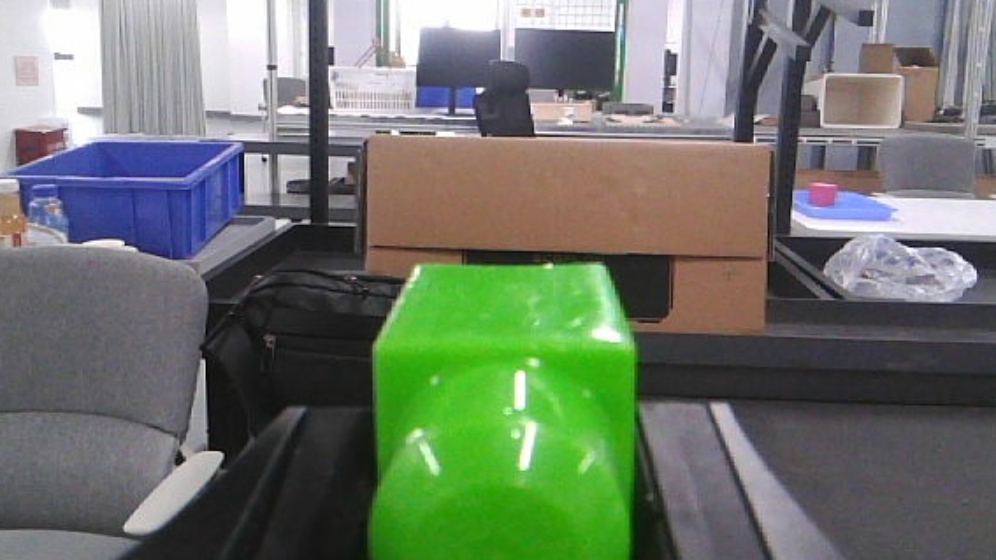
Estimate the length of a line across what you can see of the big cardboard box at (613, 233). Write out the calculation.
True size ≈ 45.0 cm
Opposite edges: (365, 227), (767, 238)
Apparent size = √((767 - 365)² + (238 - 227)²) = 402 px
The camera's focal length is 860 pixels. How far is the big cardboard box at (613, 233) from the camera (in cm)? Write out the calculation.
Distance = focal length · true size / apparent size = 860 · 45.0 / 402 = 96.3 cm
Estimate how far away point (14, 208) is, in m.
1.430
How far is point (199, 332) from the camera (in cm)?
120.5
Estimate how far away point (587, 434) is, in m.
0.086
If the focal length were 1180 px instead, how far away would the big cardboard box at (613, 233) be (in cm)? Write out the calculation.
Distance = focal length · true size / apparent size = 1180 · 45.0 / 402 = 132.1 cm
